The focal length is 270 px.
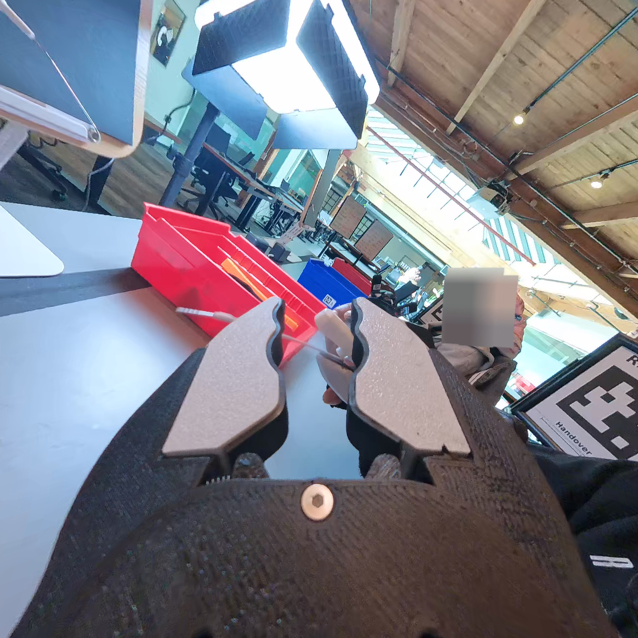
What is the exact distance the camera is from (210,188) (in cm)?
308.5

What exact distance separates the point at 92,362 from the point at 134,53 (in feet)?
1.133

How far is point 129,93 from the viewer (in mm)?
309

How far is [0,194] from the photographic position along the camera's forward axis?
4.704ft

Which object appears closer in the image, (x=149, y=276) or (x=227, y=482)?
(x=227, y=482)

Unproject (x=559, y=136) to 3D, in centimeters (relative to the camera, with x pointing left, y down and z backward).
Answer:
(-298.1, -226.3, -332.3)

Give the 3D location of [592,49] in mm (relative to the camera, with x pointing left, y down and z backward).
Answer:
(-2327, -2296, -2277)

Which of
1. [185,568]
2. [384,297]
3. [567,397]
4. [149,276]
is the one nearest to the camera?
[185,568]

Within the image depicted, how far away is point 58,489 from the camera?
0.179 metres

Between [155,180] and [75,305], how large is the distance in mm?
3965

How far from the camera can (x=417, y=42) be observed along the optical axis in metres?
3.576

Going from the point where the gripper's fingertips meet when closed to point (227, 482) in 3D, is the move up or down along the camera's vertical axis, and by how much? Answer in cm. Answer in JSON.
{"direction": "down", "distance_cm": 4.1}

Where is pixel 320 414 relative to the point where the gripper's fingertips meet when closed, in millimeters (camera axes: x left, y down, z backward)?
(-3, 163, -288)

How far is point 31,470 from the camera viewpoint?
17.8 centimetres

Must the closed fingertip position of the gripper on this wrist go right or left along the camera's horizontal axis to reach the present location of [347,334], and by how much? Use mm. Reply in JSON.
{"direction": "right", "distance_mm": 19}

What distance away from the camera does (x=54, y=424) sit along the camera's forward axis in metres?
0.205

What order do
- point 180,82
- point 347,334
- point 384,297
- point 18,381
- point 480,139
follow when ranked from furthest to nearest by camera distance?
point 180,82 > point 480,139 > point 384,297 > point 18,381 > point 347,334

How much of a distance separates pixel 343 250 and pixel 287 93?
296.6cm

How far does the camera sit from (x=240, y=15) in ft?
1.234

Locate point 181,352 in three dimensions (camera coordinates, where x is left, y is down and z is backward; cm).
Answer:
(17.8, 4.3, -34.7)

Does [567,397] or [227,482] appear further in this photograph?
[567,397]

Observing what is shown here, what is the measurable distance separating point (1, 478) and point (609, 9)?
3.946 metres

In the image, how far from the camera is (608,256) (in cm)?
423.2

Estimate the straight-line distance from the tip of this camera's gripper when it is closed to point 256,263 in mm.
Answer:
458

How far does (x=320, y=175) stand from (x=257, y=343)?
108.3 centimetres

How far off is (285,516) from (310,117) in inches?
26.52

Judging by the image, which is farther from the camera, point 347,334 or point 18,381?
point 18,381
